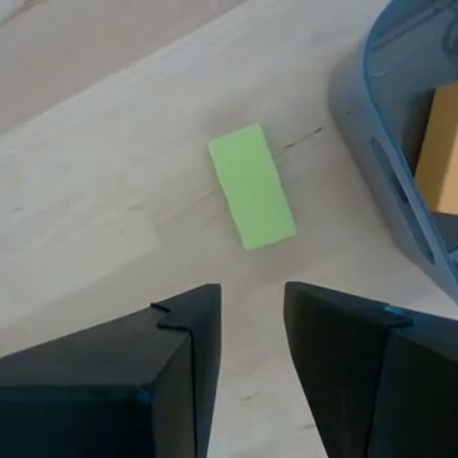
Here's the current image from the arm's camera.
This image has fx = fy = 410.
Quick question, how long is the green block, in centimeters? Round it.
6 centimetres
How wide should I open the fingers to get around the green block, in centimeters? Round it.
3 centimetres
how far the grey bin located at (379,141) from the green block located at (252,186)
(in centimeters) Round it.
7 centimetres
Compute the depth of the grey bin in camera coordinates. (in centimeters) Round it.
16 centimetres
